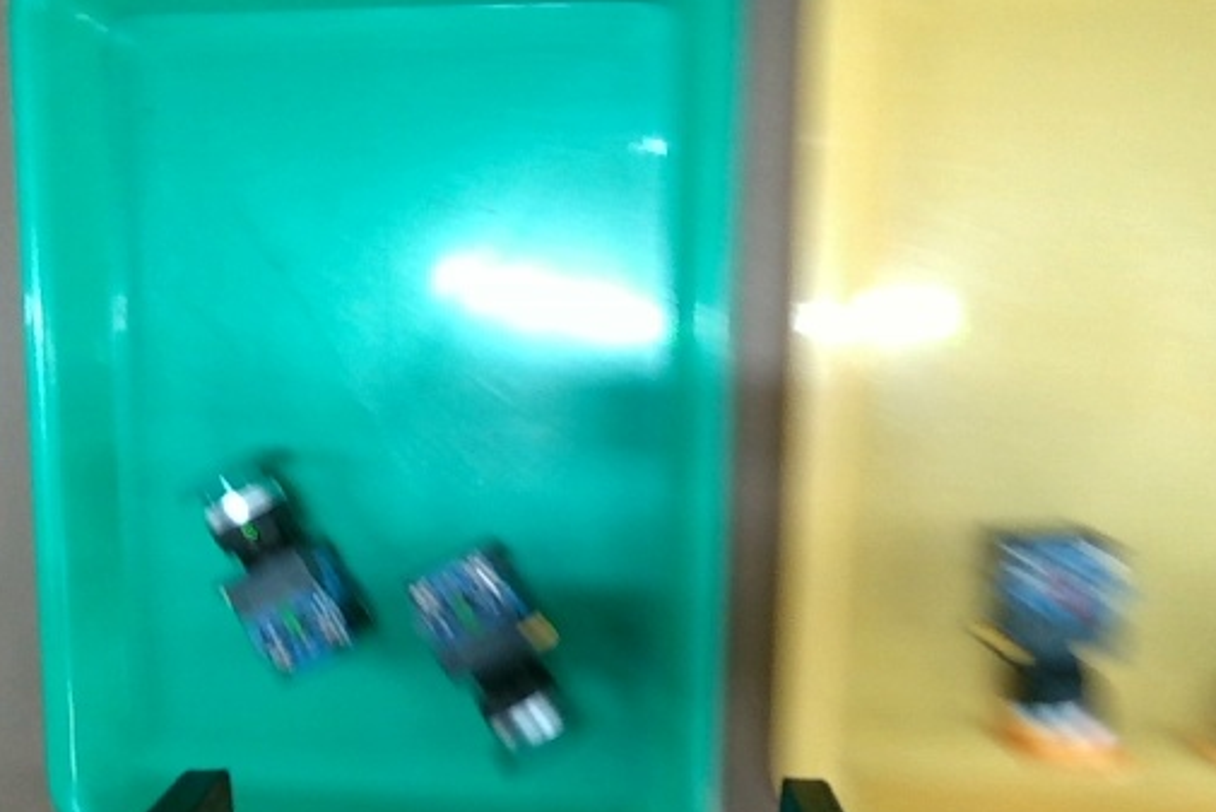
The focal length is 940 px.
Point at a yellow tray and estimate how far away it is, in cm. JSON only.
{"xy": [1070, 167], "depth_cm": 31.6}
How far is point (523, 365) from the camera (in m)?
0.34
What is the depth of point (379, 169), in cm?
34.0
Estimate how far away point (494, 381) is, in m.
0.34
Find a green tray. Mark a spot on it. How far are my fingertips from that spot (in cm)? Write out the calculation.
Where the fingertips would meet: at (515, 801), depth: about 16.4 cm
Green tray: at (374, 186), depth: about 34.1 cm
Ahead = object depth - fingertip depth = 34.1 - 16.4 = 17.7 cm
Right of the fingertips: about -6.3 cm
Down from the fingertips: about -16.1 cm
Distance = sqrt(ahead^2 + right^2 + down^2) = sqrt(17.7^2 + (-6.3)^2 + (-16.1)^2) = 24.7 cm
